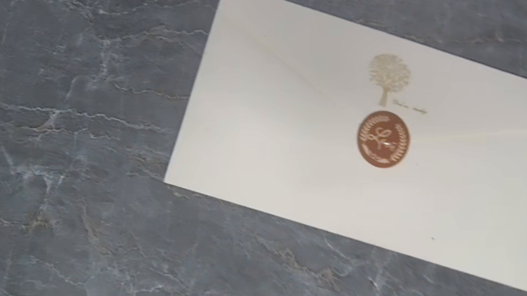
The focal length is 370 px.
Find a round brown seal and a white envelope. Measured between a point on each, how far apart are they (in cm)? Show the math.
Round brown seal: pixel (381, 132), depth ≈ 20.9 cm
White envelope: pixel (466, 208), depth ≈ 20.8 cm
Offset across the image ≈ 6.2 cm
Depth offset = 20.9 - 20.8 = 0.1 cm
Distance = √(offset across the image² + depth offset²) = √(6.2² + 0.1²) = 6.2 cm
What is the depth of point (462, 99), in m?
0.214
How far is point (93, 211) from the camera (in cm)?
19.5
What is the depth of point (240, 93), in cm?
20.5
